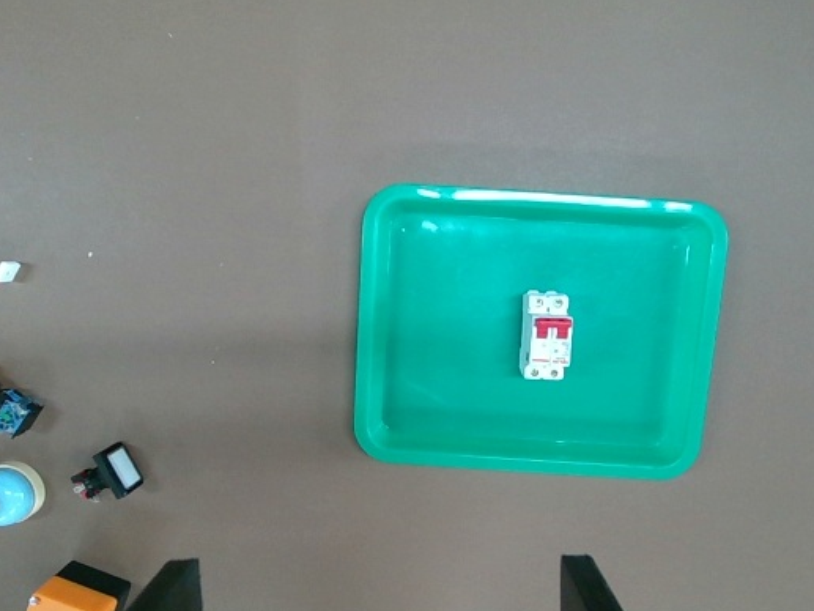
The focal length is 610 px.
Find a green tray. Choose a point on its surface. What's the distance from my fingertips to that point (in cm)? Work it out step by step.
Where the fingertips would meet: at (381, 567), depth ~ 16.4 cm
Green tray: at (454, 255), depth ~ 58.2 cm
Forward = object depth - fingertip depth = 58.2 - 16.4 = 41.8 cm
Right of the fingertips ~ 4.2 cm
Down from the fingertips ~ -14.5 cm
Distance = sqrt(forward**2 + right**2 + down**2) = sqrt(41.8**2 + 4.2**2 + (-14.5)**2) = 44.4 cm
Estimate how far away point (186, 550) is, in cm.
63.7
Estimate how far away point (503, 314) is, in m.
0.589
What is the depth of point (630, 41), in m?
0.545
